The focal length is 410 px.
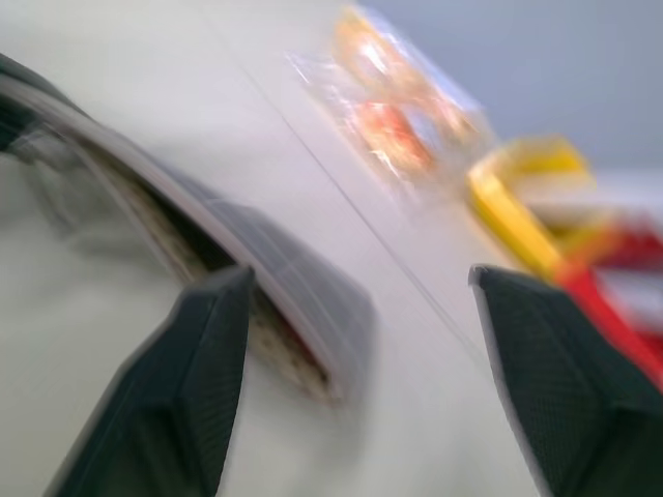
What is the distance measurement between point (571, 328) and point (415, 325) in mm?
225

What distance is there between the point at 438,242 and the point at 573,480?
0.327 meters

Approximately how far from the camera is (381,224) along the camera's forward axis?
359 millimetres

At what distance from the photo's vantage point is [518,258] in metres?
0.422

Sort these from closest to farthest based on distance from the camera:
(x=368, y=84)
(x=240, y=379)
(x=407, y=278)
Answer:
(x=240, y=379), (x=407, y=278), (x=368, y=84)

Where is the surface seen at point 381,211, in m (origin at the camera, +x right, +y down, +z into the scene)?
(0.050, -0.033, 0.371)

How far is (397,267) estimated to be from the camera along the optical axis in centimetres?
32.7

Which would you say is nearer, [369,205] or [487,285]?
[487,285]

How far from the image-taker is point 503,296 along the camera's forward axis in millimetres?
87

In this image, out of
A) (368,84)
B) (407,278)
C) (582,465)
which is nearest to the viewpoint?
(582,465)

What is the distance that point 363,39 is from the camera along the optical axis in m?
0.493

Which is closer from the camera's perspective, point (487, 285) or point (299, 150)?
point (487, 285)

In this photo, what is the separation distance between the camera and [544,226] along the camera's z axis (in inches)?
18.75

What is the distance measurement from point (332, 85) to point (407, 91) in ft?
0.286

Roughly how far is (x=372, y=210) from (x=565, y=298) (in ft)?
0.965

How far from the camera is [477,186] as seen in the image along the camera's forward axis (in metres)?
0.423

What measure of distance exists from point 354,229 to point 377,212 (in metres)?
0.043

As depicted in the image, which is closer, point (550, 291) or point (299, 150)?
point (550, 291)

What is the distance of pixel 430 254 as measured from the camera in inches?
14.35

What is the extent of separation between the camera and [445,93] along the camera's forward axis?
0.482m

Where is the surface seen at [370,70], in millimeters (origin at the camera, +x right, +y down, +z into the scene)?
(52, -212, 488)

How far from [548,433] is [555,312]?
2.1 cm

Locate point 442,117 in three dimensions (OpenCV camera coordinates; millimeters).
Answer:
(130, -147, 458)
